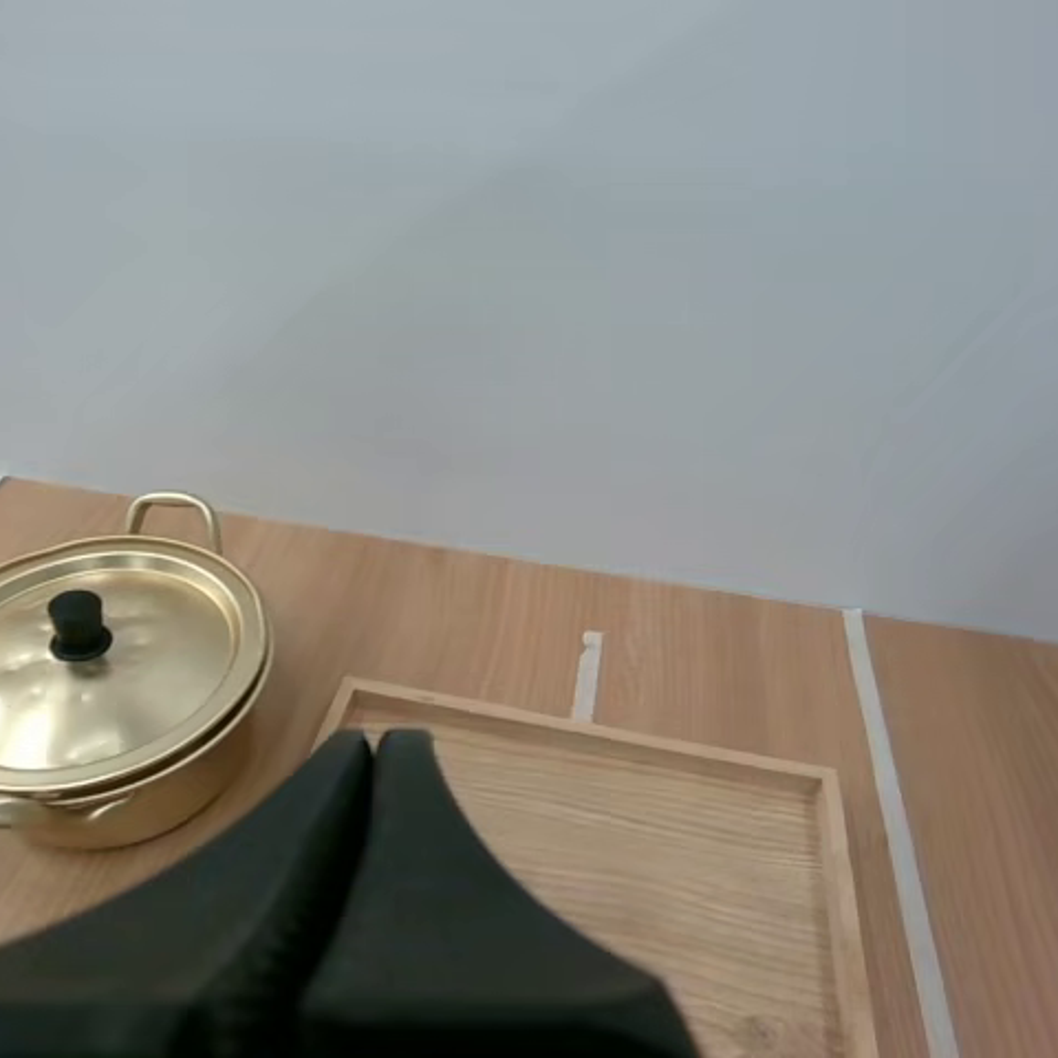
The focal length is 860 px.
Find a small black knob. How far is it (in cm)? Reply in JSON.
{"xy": [76, 611], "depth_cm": 38.3}
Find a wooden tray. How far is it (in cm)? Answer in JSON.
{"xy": [693, 858], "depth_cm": 40.2}
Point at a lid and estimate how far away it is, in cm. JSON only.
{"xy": [89, 660], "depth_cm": 39.1}
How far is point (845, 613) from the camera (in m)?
0.546
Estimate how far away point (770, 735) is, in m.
0.469
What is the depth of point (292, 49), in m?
0.408
